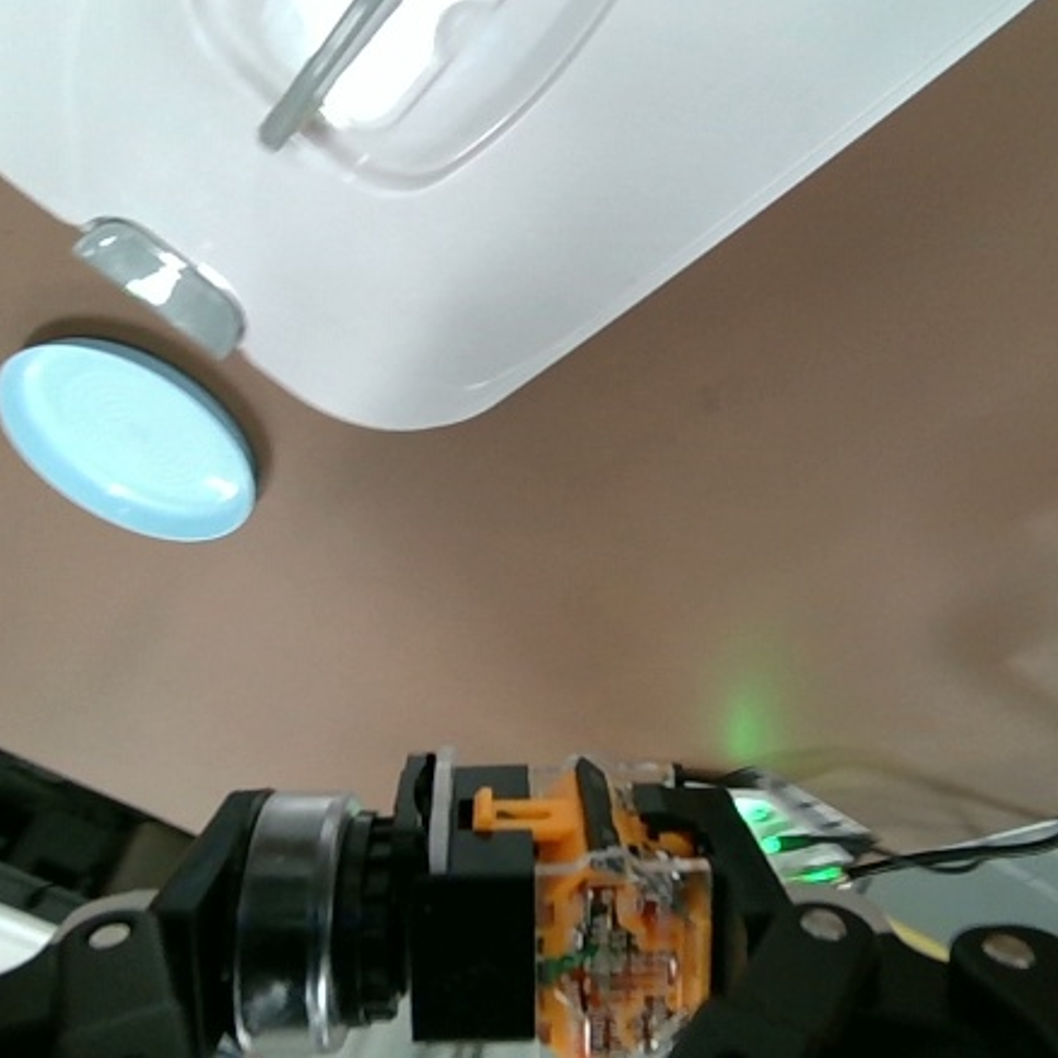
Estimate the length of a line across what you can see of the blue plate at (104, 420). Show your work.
Real size ≈ 18.7 cm
Opposite edges: (4, 367), (251, 508)
Size in pixels = √((251 − 4)² + (508 − 367)²) = 284 px
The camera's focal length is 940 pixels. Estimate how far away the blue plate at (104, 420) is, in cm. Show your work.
Distance from the camera = focal length × real size ÷ size in pixels = 940 × 18.7 ÷ 284 = 61.9 cm
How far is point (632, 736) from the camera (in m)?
0.82
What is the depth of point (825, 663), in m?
0.69
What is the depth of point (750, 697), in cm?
73.8
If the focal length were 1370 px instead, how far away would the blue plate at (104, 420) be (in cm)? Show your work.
Distance from the camera = focal length × real size ÷ size in pixels = 1370 × 18.7 ÷ 284 = 90.2 cm
